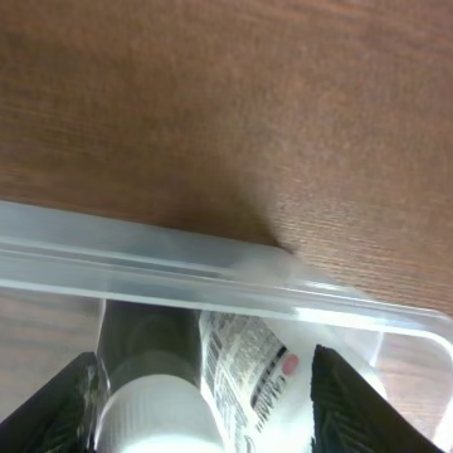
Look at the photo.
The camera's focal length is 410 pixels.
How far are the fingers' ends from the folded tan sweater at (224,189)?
folded tan sweater not visible
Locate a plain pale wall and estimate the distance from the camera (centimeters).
not visible
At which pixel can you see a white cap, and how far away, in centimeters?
(157,409), 8.9 cm
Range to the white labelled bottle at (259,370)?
around 13.4 cm
